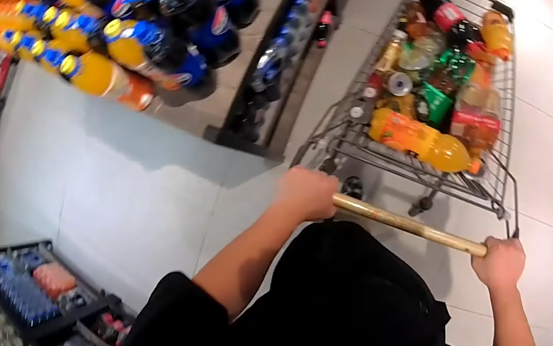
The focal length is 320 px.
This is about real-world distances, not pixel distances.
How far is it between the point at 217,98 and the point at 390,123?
422mm

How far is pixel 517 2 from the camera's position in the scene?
4.762ft

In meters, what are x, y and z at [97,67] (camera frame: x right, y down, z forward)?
(-0.433, -0.234, 0.627)

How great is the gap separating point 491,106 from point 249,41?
646 mm

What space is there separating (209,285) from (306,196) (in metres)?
0.23

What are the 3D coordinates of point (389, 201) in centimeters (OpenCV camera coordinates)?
(55.1, 14.2, 147.8)

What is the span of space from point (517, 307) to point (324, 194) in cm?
43.8

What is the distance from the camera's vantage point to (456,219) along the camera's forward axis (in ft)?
4.80

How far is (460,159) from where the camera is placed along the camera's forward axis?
65.0 centimetres

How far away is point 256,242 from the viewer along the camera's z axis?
528mm

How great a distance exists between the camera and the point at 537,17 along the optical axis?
1.43 metres

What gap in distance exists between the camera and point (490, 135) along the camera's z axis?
26.06 inches

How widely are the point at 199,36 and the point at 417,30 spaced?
2.144 ft

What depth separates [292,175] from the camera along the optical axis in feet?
1.85

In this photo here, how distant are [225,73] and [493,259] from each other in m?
0.74

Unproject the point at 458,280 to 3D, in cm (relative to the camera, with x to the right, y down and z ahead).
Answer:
(87.5, 55.0, 130.9)

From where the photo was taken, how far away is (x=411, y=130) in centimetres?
68.0

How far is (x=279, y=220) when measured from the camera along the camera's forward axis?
0.55 metres
